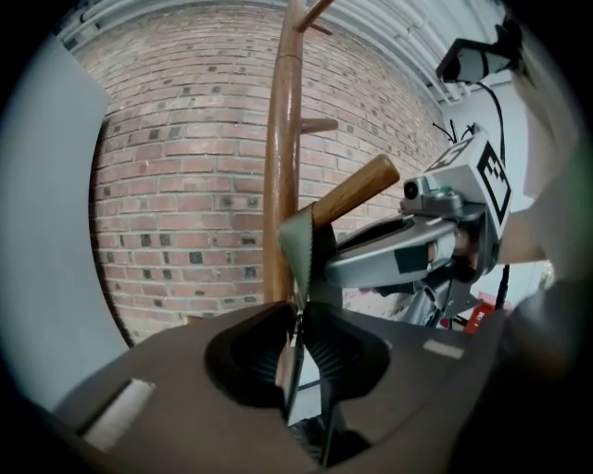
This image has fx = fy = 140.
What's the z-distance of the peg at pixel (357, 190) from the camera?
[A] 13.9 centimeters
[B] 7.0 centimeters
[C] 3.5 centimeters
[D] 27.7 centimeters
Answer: B
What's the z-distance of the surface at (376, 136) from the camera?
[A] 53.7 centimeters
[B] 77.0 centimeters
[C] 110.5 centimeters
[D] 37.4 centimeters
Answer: A
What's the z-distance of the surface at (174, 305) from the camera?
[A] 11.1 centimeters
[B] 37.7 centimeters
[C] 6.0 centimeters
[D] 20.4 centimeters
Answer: B
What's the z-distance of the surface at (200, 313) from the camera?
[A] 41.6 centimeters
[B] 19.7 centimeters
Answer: A
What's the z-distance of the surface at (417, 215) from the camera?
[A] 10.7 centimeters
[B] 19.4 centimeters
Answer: A
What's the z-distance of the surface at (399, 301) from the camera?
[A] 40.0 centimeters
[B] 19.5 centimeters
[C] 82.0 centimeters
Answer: C
